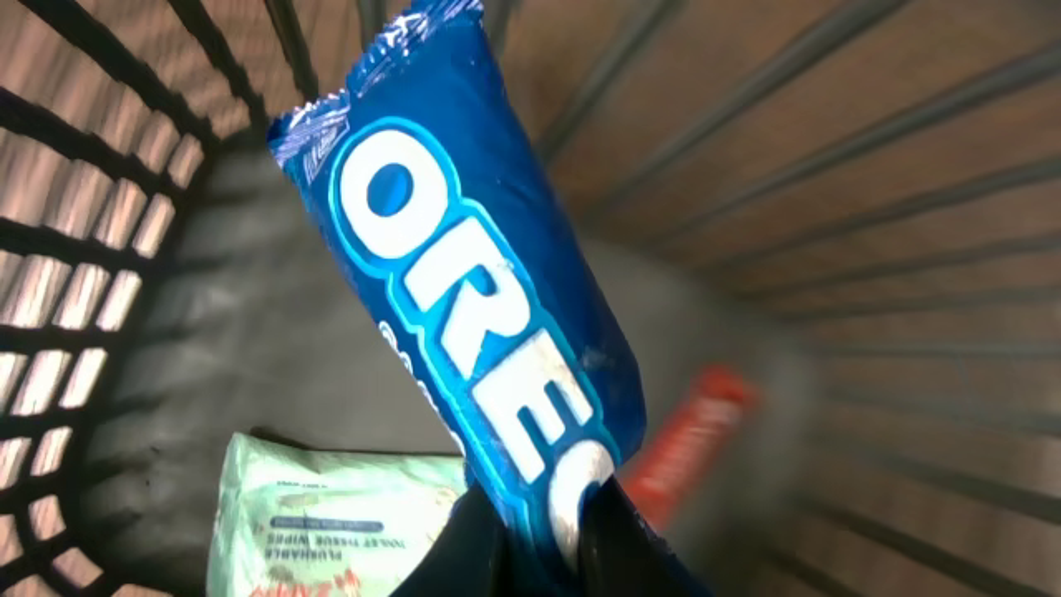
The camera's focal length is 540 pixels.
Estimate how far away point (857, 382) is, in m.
0.298
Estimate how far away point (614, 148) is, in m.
0.201
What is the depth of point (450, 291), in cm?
6.8
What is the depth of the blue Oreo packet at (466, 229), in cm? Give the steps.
True size ~ 6.7 cm
Opposite edges: (363, 56), (610, 472)
Apparent size = sqrt((610 - 363)**2 + (472 - 56)**2) = 484 px
Depth = focal length * true size / apparent size = 540 * 6.7 / 484 = 7.5 cm
